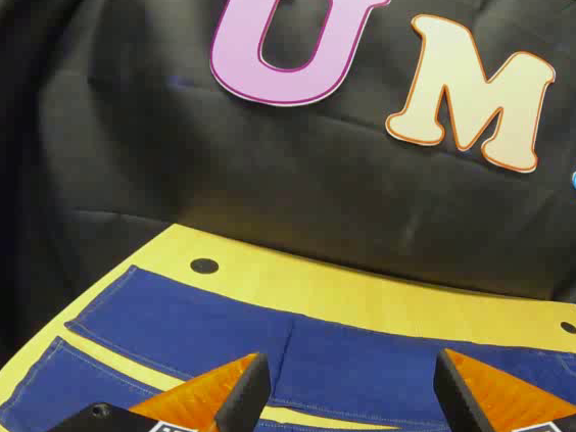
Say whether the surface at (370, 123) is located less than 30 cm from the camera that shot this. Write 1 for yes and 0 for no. 0
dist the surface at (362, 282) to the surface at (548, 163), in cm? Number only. 50.1
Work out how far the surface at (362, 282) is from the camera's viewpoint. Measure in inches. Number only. 23.3
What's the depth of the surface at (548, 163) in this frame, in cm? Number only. 52.8
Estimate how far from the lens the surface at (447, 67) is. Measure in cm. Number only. 50.5
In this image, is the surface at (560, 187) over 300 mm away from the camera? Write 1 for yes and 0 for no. 1
